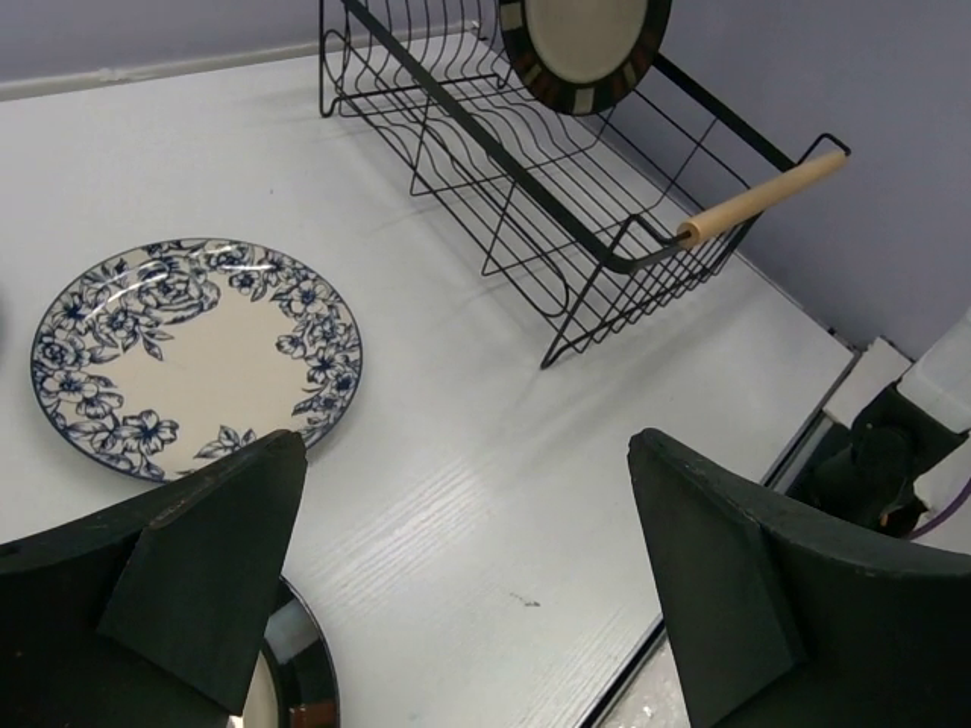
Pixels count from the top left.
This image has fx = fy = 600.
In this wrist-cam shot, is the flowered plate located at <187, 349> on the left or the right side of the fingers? Left.
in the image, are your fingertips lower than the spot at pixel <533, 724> No.
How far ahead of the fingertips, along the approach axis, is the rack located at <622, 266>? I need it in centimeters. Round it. Approx. 24 centimeters.
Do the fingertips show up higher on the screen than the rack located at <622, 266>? No.
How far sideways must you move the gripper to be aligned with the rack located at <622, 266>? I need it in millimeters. Right: 101 millimeters.
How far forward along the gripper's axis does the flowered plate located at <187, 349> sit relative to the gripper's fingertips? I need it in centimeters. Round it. Approx. 21 centimeters.
